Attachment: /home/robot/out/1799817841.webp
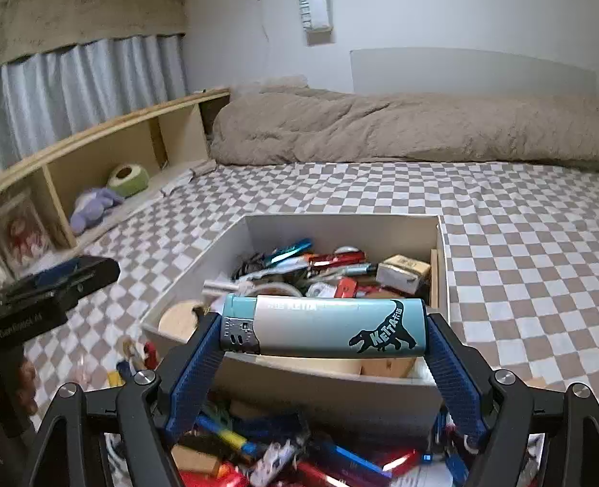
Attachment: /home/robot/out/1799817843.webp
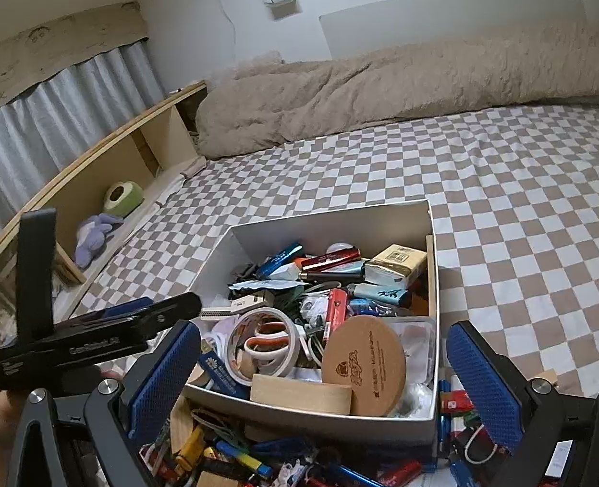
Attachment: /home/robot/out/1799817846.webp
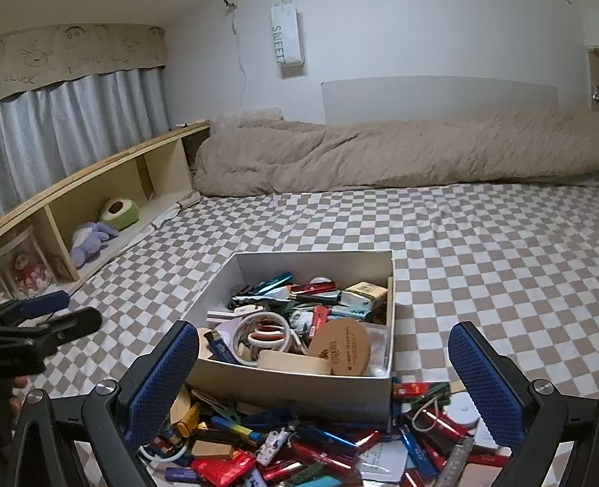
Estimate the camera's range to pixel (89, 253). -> 802 mm from the camera.
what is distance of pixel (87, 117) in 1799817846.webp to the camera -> Depth: 954 mm.
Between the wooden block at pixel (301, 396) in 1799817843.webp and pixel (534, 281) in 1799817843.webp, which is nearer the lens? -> I'd say the wooden block at pixel (301, 396) in 1799817843.webp.
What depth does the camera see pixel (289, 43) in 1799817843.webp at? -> The camera is 1046 mm from pixel (289, 43) in 1799817843.webp.
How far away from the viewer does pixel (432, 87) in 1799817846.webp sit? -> Pixel (432, 87) in 1799817846.webp sits about 1086 mm away.
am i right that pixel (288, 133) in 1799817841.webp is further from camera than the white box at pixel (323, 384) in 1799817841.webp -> yep
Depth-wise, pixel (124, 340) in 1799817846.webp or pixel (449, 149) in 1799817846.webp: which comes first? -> Closer: pixel (124, 340) in 1799817846.webp
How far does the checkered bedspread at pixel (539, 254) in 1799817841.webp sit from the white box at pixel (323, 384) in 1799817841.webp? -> My estimate is 472 mm.
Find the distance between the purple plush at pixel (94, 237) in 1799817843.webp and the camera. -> The depth is 768 mm.
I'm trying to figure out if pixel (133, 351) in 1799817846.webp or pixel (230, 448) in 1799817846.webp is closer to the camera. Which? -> Pixel (230, 448) in 1799817846.webp is nearer.
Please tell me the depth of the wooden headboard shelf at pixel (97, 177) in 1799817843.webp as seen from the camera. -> 948 mm or so.
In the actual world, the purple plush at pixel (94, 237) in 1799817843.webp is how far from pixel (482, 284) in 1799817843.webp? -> It comes to 986 mm.
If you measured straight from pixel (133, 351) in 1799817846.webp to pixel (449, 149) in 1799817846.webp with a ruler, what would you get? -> About 1107 mm.
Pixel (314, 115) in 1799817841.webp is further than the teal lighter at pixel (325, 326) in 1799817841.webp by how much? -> Around 920 mm deeper.
